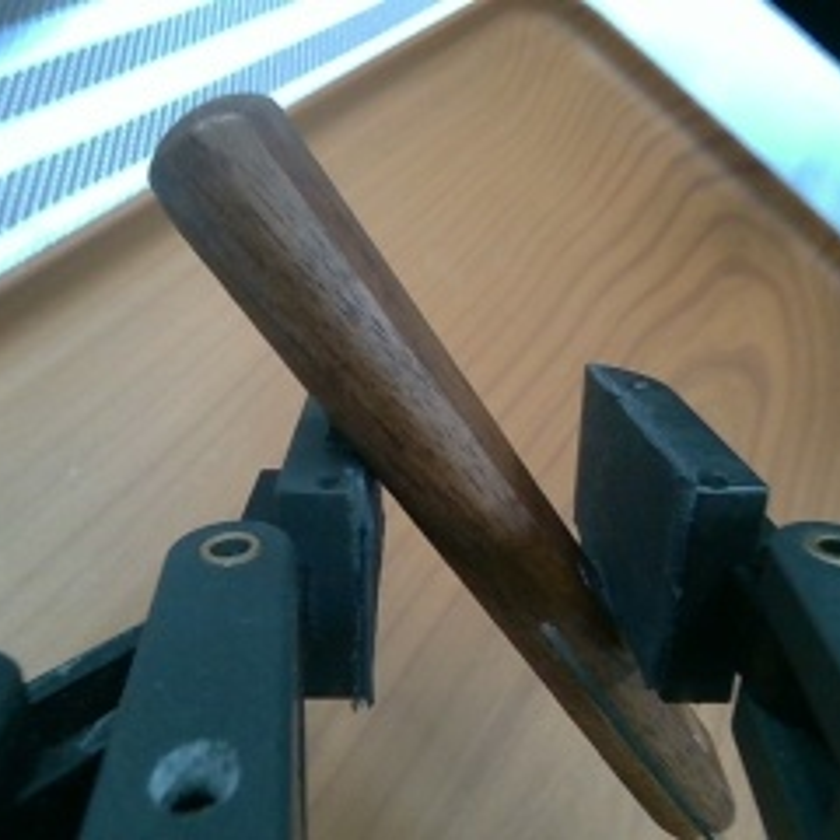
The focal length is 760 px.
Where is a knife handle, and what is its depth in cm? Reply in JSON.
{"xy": [250, 197], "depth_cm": 7.1}
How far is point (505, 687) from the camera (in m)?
0.151
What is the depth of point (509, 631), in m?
0.090
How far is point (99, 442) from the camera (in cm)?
13.7
